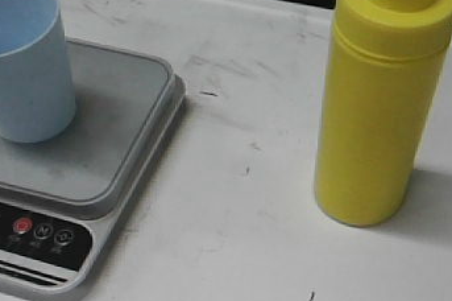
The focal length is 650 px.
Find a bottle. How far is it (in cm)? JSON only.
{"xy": [394, 13], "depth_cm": 31.5}
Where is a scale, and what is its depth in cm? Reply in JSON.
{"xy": [17, 218], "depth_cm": 41.9}
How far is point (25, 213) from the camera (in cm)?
42.1
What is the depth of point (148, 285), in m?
0.417
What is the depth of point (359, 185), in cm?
41.4
